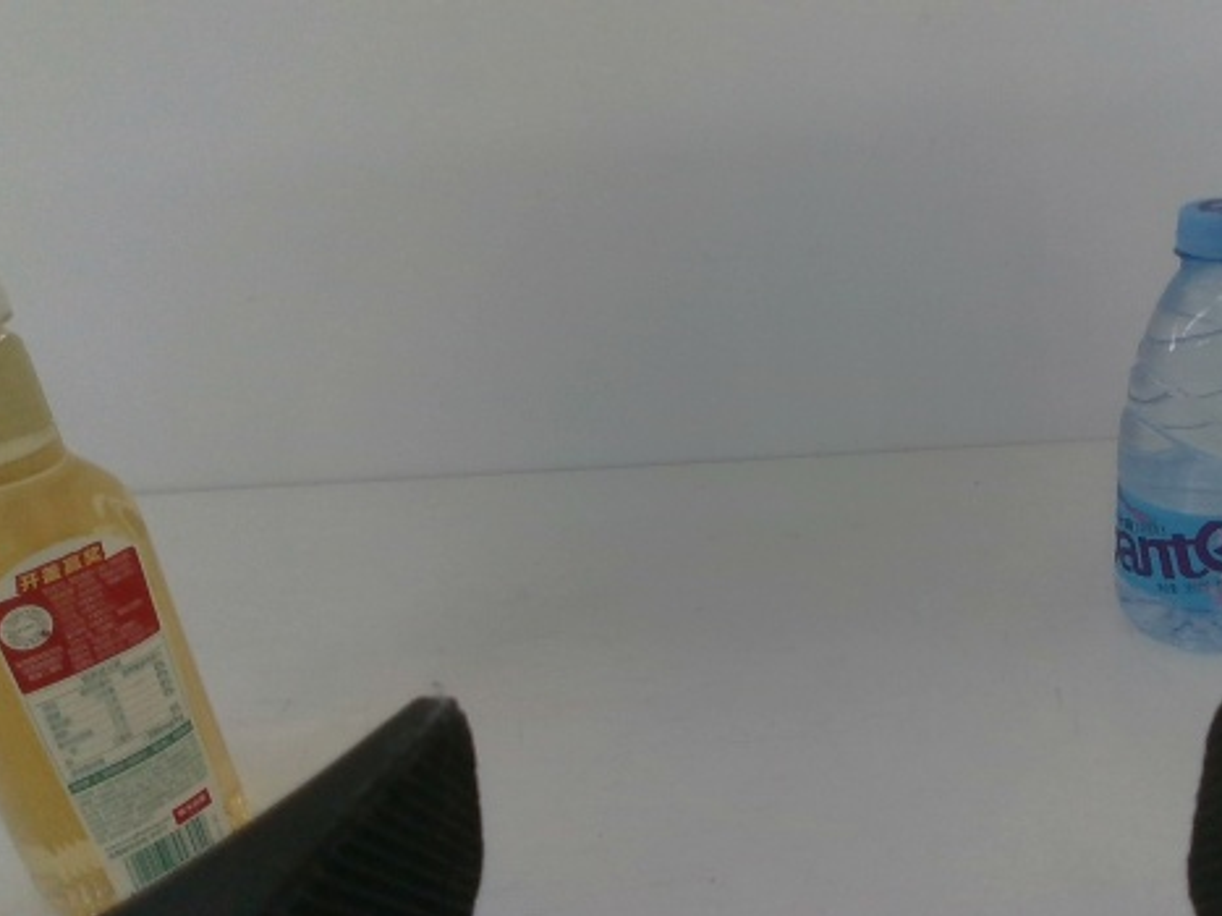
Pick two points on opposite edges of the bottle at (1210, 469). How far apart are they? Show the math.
Real span: about 16.5 cm
Endpoints: (1206, 650), (1218, 200)
Span in pixels = sqrt((1218 - 1206)^2 + (650 - 200)^2) = 450 px
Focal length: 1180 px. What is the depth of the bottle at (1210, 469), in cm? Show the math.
Distance = focal length * real span / span in pixels = 1180 * 16.5 / 450 = 43.3 cm
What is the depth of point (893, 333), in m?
0.607
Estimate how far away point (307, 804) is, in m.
0.093
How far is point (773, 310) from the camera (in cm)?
60.6
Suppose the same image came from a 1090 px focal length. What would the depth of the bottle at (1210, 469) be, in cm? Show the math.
Distance = focal length * real span / span in pixels = 1090 * 16.5 / 450 = 40.0 cm
